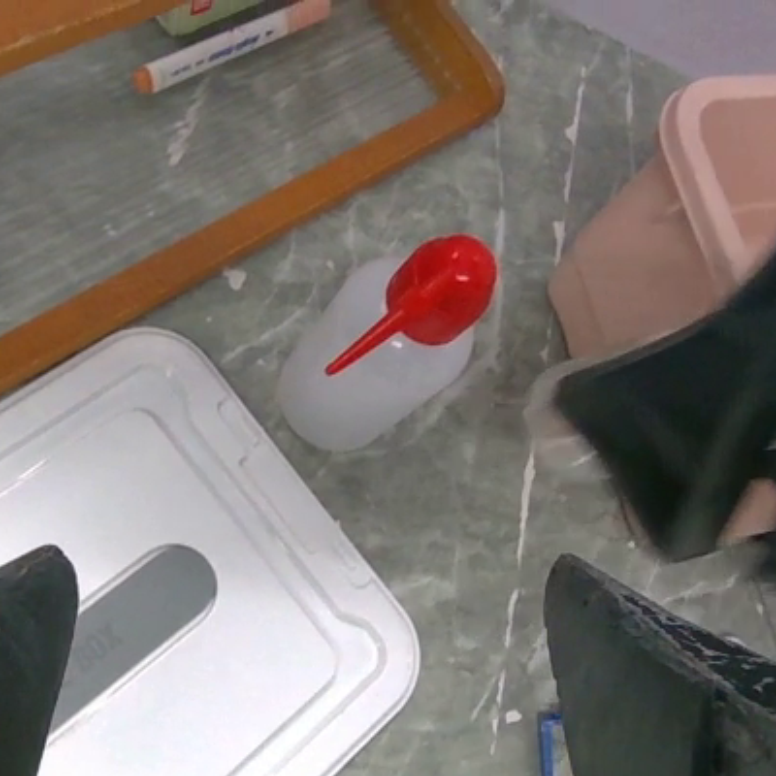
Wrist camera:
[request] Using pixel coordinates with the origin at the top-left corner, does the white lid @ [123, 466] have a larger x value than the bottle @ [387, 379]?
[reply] no
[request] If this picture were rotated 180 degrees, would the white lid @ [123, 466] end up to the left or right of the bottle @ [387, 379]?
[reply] right
